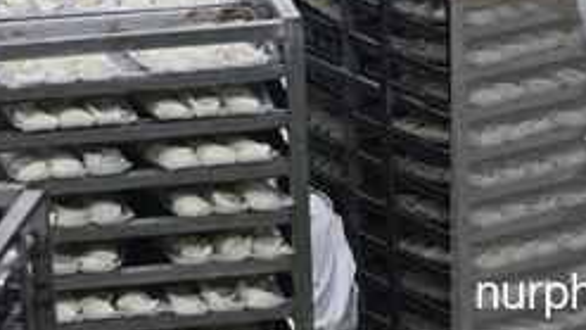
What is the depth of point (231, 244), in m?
9.677
